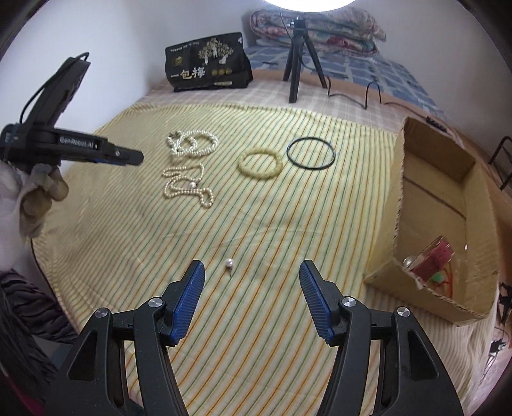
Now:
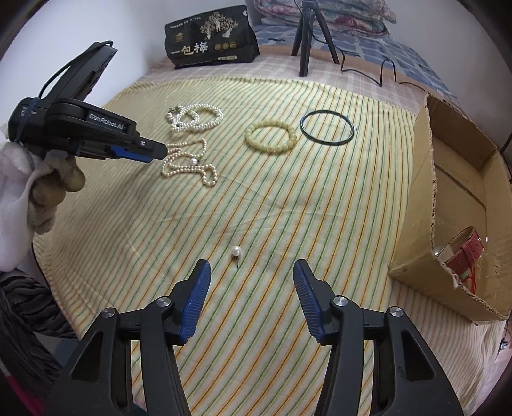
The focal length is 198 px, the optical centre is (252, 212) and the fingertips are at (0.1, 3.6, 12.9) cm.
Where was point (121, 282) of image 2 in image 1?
[127, 290]
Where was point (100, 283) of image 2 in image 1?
[107, 290]
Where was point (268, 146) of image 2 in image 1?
[258, 172]
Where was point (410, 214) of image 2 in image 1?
[383, 228]
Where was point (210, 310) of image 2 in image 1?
[206, 313]
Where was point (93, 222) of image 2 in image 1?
[99, 236]
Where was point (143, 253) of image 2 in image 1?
[148, 264]
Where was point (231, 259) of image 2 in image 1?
[225, 269]
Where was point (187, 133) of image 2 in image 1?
[186, 158]
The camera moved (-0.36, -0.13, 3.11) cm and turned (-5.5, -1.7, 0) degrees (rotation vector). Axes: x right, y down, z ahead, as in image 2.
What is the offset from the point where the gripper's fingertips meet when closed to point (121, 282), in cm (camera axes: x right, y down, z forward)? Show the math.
In image 1: (127, 290)
Lens distortion: large, but it mostly cancels out here
Corrected for the turn = (127, 290) rotated by (5.5, 1.7, 0) degrees = (139, 268)
Shift in x = 139 - 121 = 18 px
Pixels from centre = 139 - 252 = -113 px
Depth = (focal length * move right - pixels from centre * move ahead) / shift = (198 * (-0.36) - (-113) * 3.11) / 18 = (-71.28 - (-351.43)) / 18 = 280.15 / 18 = 15.6 cm
Right of the camera ≈ -13.0 cm
Down from the camera ≈ 7.0 cm
From the fingertips = (right, down, depth) - fingertips = (-13.0, 7.0, 15.6) - (0.1, 3.6, 12.9) = (-13.1, 3.4, 2.7) cm
Between the fingers? no
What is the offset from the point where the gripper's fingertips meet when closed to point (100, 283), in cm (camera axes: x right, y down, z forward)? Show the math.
In image 1: (107, 290)
Lens distortion: large, but it mostly cancels out here
Corrected for the turn = (107, 290) rotated by (5.5, 1.7, 0) degrees = (120, 267)
Shift in x = 120 - 100 = 20 px
Pixels from centre = 120 - 252 = -132 px
Depth = (focal length * move right - pixels from centre * move ahead) / shift = (198 * (-0.36) - (-132) * 3.11) / 20 = (-71.28 - (-410.52)) / 20 = 339.24 / 20 = 17.0 cm
Right of the camera ≈ -17.8 cm
Down from the camera ≈ 8.3 cm
From the fingertips = (right, down, depth) - fingertips = (-17.8, 8.3, 17.0) - (0.1, 3.6, 12.9) = (-17.9, 4.7, 4.1) cm
Between the fingers? no
